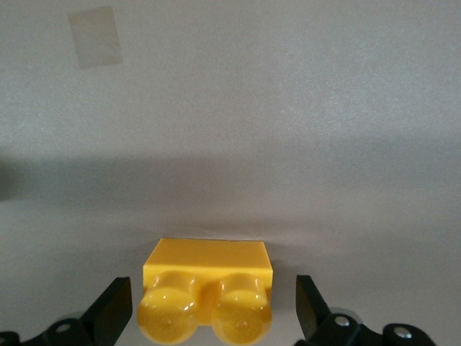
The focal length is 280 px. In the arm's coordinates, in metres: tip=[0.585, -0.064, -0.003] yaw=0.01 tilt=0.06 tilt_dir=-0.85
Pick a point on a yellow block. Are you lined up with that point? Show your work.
Yellow block: pixel (200, 282)
Going straight down, the gripper lands at: (215, 281)
Error right in the picture ≈ -0.006 m
Error up in the picture ≈ 0.015 m
Picture right, in the arm's axes = (cos(yaw), sin(yaw)) = (cos(0.01), sin(0.01)) = (1.000, 0.010)
Picture up, in the arm's axes = (-sin(yaw), cos(yaw)) = (-0.010, 1.000)
Move = error right × picture right + error up × picture up = -0.006 × (1.000, 0.010) + 0.015 × (-0.010, 1.000) = (-0.006, 0.015) m
Target = tip + move = (0.585, -0.064) + (-0.006, 0.015) = (0.579, -0.049) m
Length of the move = √((-0.006)² + 0.015²) = 0.016 m
Lined up (within 0.02 m)? 0.016 < 0.02, so yes
